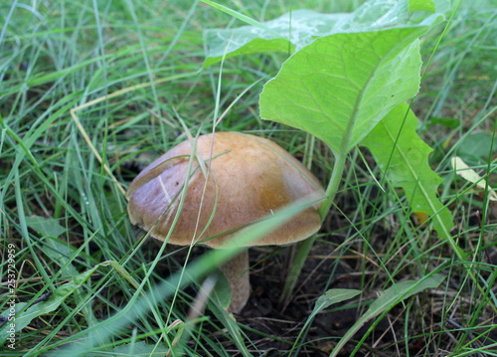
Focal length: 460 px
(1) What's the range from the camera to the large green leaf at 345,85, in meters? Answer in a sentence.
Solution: The large green leaf at 345,85 has a depth from the camera of 0.201 meters.
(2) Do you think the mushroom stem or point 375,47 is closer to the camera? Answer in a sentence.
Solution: The nearer to the camera, of the mushroom stem and point 375,47, is point 375,47.
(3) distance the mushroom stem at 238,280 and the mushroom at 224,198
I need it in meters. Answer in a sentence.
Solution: The distance separating the mushroom stem at 238,280 and the mushroom at 224,198 is roughly 0.069 meters.
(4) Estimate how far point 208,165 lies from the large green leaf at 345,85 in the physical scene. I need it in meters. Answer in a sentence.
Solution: Between the large green leaf at 345,85 and point 208,165, the distance is 0.078 meters.
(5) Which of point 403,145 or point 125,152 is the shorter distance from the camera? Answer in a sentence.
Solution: In the depth comparison of point 403,145 and point 125,152, the closer one is point 403,145.
